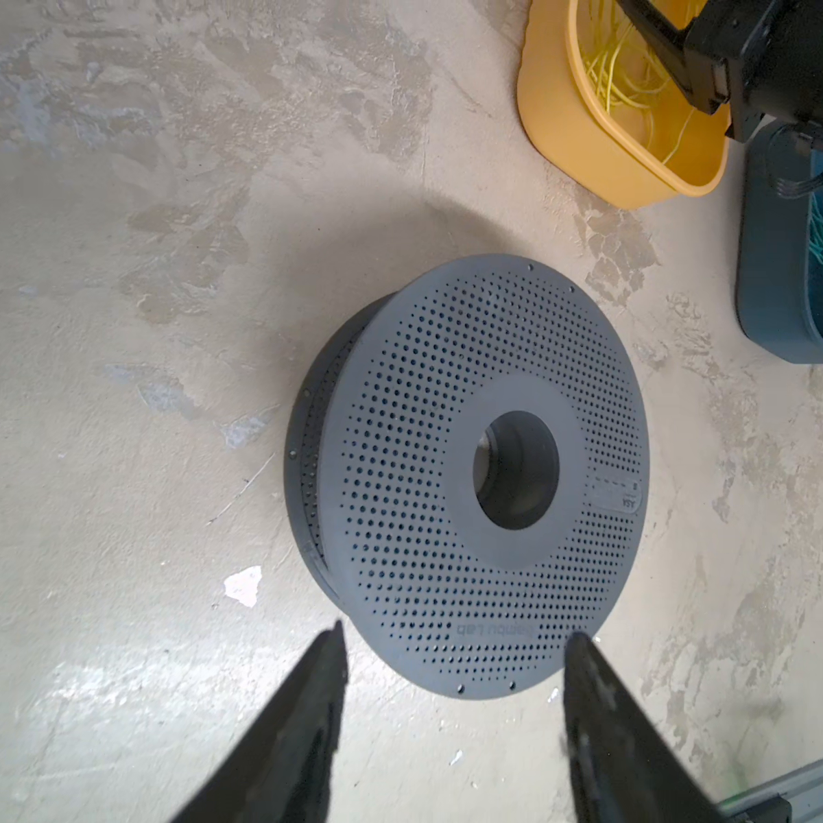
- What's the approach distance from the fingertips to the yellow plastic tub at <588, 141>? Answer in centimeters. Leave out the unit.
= 26.8
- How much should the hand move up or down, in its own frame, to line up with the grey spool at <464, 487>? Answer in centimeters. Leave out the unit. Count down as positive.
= +4.1
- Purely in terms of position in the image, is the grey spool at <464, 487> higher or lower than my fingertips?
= higher
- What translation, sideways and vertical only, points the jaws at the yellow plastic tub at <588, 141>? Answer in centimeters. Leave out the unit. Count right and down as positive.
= [+8.9, -9.3]
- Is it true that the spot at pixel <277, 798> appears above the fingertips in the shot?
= no
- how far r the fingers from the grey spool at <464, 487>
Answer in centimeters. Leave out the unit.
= 11.8
